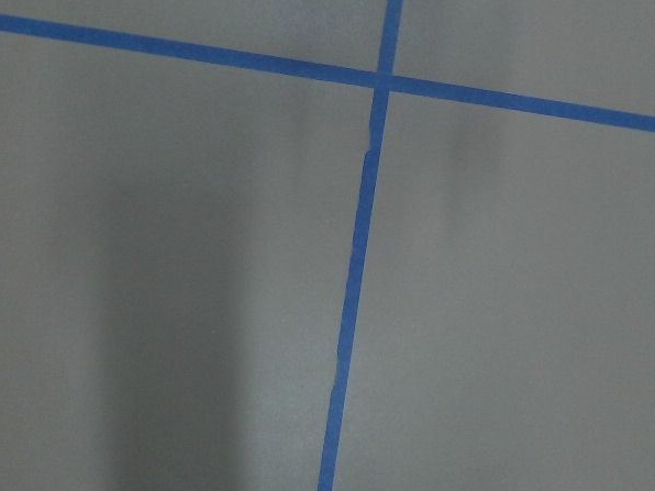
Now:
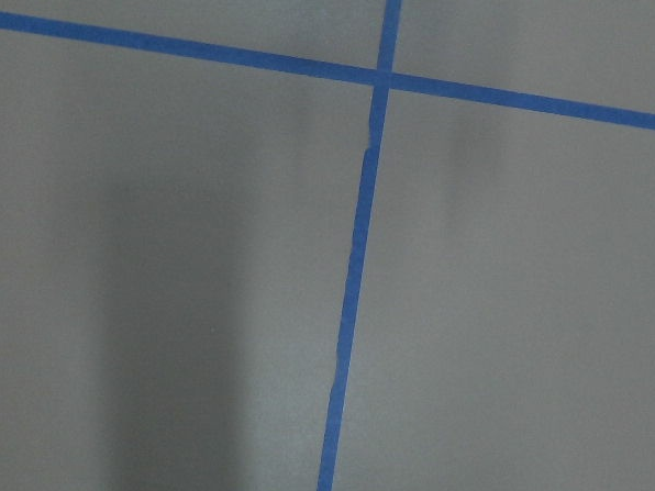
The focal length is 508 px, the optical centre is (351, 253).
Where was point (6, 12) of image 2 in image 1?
[6, 14]
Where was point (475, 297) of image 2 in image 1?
[475, 299]
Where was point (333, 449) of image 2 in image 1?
[333, 451]
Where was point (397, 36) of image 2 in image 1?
[397, 39]
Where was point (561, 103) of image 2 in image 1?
[561, 106]
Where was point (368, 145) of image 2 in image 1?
[369, 147]
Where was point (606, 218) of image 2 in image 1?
[605, 220]
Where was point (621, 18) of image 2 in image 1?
[621, 20]
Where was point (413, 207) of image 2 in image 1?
[414, 209]
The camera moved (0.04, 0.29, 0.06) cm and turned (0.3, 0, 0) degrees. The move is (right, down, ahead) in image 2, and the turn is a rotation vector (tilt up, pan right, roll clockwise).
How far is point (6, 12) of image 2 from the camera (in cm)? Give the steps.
In image 1: (6, 14)
Lens distortion: small
With the camera's turn undone = (6, 14) rotated by (-0.3, 0, 0) degrees = (7, 17)
Shift in y = 17 - 12 = 5 px, too small to triangulate
Estimated depth ~ 30.5 cm
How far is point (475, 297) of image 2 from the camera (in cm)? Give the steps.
In image 1: (475, 299)
Lens distortion: small
With the camera's turn undone = (475, 299) rotated by (-0.3, 0, 0) degrees = (475, 302)
Shift in y = 302 - 297 = 5 px, too small to triangulate
Estimated depth ~ 34.2 cm
